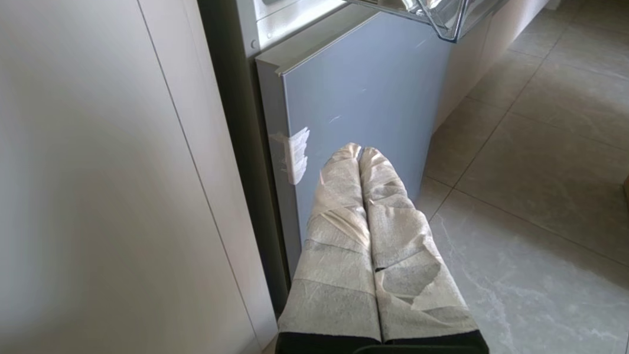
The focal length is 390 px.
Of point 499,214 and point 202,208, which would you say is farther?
point 499,214

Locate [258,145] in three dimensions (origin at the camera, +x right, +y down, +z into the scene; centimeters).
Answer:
(-8.5, -4.8, 57.7)

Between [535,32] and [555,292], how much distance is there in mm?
1765

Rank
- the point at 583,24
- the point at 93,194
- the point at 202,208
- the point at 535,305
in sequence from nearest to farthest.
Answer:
the point at 93,194 → the point at 202,208 → the point at 535,305 → the point at 583,24

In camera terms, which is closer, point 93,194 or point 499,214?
point 93,194

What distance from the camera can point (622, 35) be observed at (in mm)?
2212

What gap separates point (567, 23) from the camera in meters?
2.331

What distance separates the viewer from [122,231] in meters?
0.461

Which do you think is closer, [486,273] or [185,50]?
[185,50]

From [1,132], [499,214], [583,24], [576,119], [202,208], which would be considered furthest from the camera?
[583,24]

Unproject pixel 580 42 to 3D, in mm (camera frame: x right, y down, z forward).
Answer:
(1485, -756, 2155)

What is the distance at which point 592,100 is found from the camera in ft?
5.749

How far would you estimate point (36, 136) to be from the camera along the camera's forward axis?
0.341 m

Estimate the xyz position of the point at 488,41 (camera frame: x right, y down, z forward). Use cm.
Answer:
(71.0, -55.9, 158.6)

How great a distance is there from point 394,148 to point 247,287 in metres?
0.435

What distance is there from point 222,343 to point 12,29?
2.174ft

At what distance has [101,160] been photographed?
0.400 metres

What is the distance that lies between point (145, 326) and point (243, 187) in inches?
10.16

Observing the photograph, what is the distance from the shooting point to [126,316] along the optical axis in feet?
1.726

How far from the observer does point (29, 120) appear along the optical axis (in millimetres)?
331

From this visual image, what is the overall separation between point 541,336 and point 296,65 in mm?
984

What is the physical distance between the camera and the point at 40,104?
0.332 metres

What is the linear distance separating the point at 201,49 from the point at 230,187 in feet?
0.724
